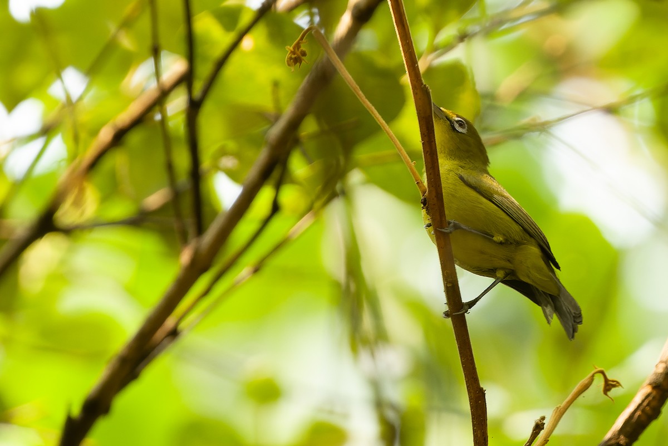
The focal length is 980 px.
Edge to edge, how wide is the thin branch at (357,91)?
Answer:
0.1 inches
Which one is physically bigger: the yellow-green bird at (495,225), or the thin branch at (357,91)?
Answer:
the yellow-green bird
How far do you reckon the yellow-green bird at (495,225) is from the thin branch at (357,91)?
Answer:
4.9 inches
